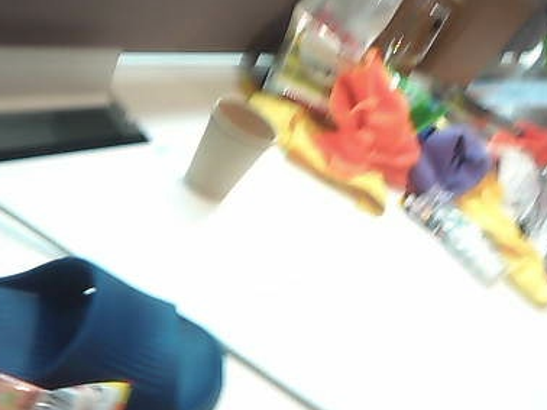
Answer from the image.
Is the gap between the camera and the spot at pixel 266,22 smaller than 200 cm? True or false?
True.
Say the depth of the spot at pixel 256,278.
67.6 cm.
What depth does the camera see the spot at pixel 52,248 at?
56.5 cm.
